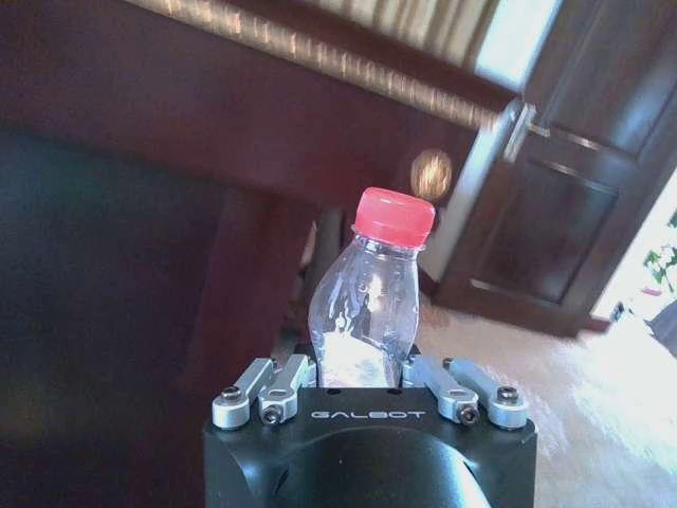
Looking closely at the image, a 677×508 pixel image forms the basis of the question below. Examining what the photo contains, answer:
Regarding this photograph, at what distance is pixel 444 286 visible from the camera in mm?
1898

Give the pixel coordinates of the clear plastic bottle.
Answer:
(365, 297)

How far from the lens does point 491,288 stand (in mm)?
1917

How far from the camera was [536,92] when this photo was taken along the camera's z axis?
157.9 cm

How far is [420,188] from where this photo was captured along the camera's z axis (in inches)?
17.19

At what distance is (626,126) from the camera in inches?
66.02
